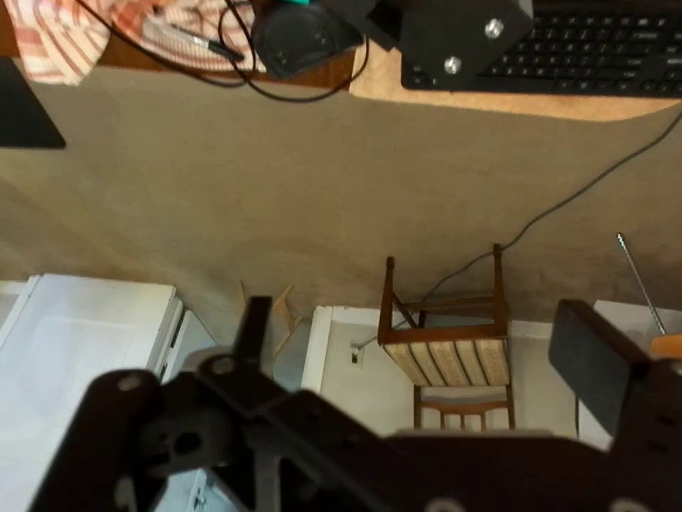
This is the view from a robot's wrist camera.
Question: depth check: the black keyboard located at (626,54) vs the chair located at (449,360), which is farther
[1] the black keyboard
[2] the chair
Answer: [2]

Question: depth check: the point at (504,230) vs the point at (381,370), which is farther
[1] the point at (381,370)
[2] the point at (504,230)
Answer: [1]

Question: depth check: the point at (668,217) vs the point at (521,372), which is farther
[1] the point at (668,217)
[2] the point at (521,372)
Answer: [2]

